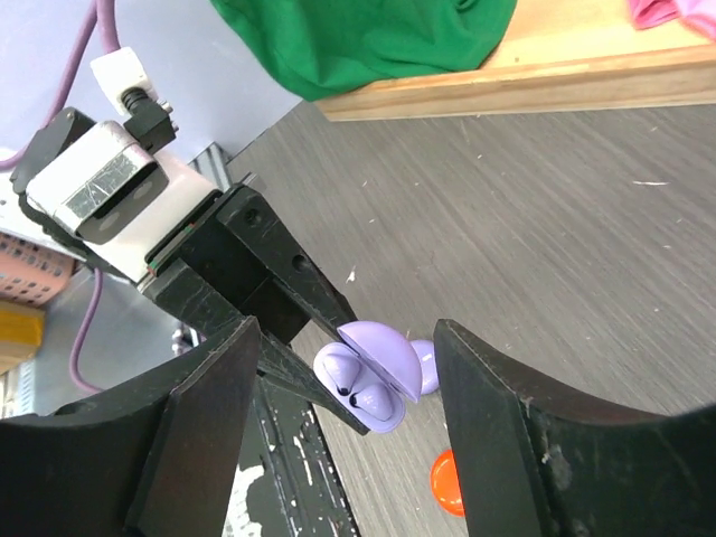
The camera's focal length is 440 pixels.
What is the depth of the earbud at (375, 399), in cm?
18.5
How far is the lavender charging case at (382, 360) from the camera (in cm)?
20.3
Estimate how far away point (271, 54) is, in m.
0.482
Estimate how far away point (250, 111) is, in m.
0.708
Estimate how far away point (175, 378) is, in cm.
9.0
